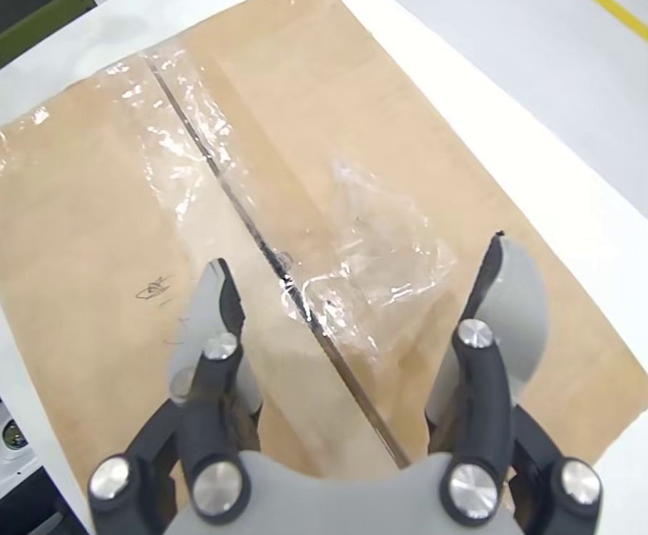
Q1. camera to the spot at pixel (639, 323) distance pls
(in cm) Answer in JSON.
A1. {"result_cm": 30.5}

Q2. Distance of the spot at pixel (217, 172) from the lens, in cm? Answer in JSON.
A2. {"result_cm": 17.6}

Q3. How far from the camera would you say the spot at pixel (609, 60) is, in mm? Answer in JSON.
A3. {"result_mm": 1112}

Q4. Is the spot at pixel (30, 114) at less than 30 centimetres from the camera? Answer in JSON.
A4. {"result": true}

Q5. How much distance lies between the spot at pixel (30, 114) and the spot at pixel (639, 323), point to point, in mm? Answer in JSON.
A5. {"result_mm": 518}

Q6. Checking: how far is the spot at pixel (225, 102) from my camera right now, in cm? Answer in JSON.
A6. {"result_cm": 18.6}

